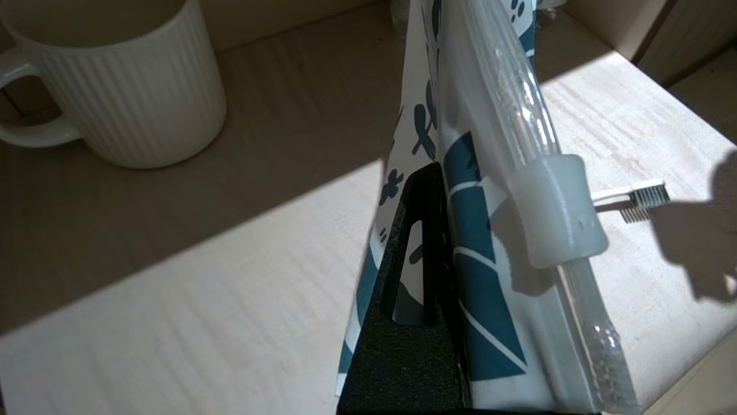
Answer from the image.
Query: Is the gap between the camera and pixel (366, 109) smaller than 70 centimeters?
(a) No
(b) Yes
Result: (b) Yes
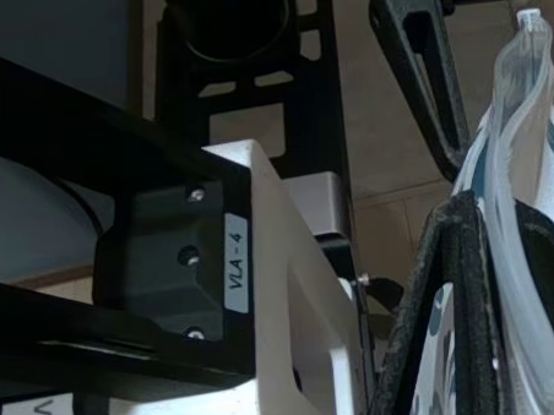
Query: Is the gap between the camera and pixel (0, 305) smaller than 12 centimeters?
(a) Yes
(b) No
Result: (b) No
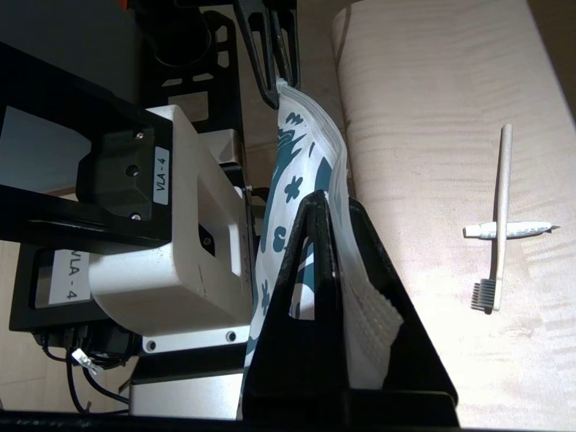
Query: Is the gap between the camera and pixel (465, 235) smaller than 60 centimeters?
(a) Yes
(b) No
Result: (a) Yes
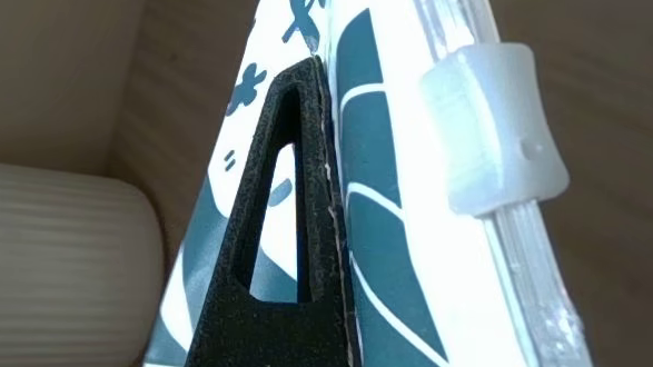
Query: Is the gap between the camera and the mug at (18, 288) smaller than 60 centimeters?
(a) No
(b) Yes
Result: (b) Yes
